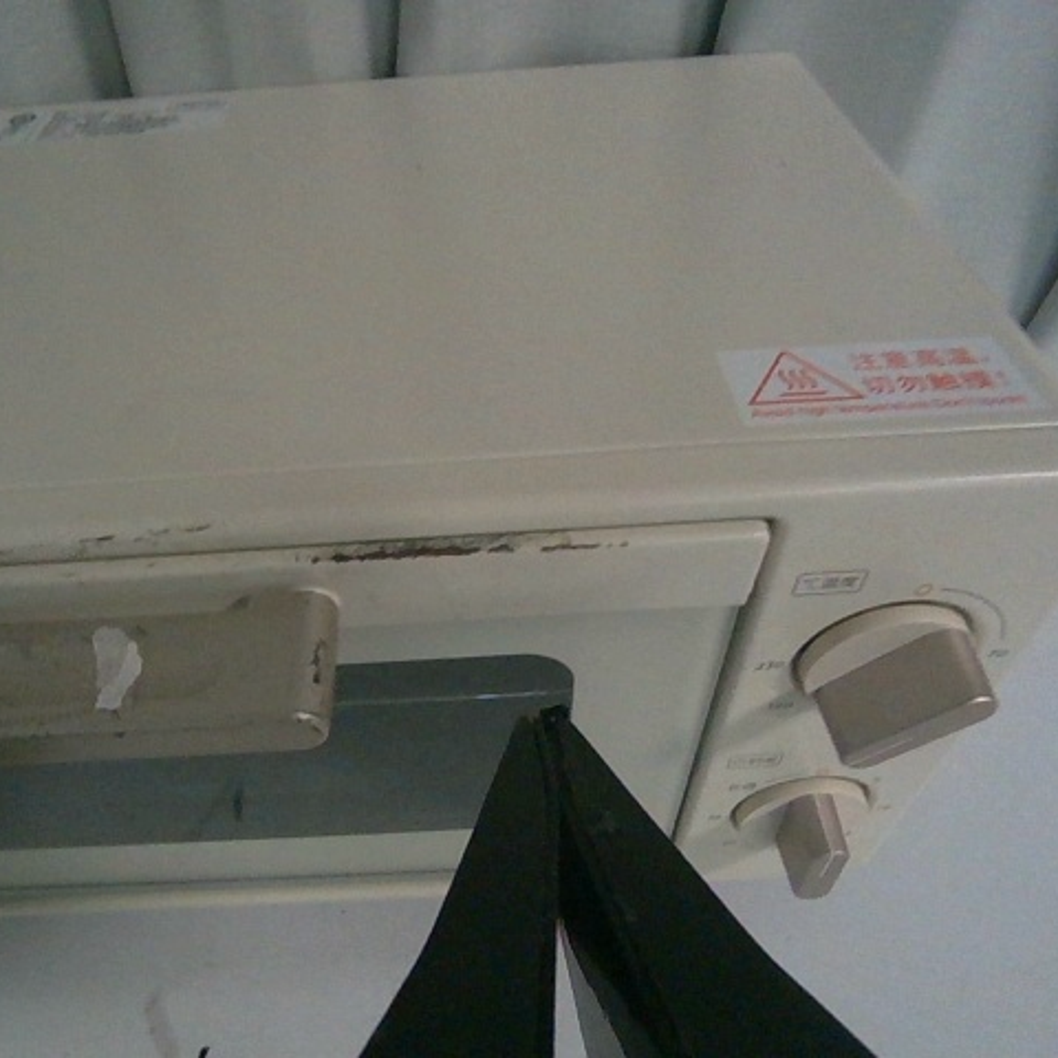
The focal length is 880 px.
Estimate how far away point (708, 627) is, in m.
0.171
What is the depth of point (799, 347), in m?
0.171
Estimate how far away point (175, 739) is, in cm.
14.3
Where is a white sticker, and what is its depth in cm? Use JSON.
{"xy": [878, 382], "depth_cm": 16.2}
